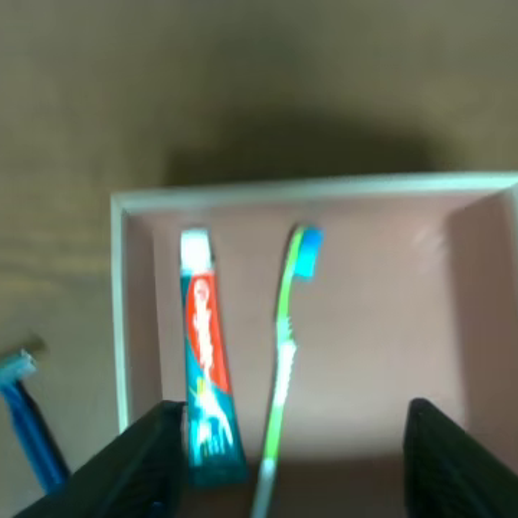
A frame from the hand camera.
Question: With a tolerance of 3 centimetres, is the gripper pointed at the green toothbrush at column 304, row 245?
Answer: no

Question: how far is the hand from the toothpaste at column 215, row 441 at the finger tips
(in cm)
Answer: Something like 19.5 centimetres.

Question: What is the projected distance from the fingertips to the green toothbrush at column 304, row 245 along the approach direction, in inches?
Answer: 7.8 inches.

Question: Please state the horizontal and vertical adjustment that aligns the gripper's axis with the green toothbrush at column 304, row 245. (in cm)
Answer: It's 1.3 centimetres right and 4.9 centimetres down.

